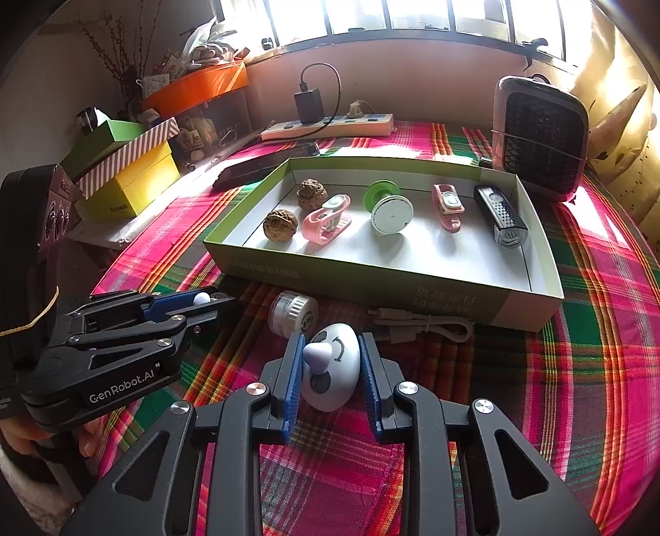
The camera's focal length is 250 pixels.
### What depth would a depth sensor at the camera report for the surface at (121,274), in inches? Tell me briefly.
Depth: 9.6 inches.

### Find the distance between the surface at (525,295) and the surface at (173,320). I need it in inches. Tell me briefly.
approx 7.1 inches

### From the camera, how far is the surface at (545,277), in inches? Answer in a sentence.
That's 4.6 inches.

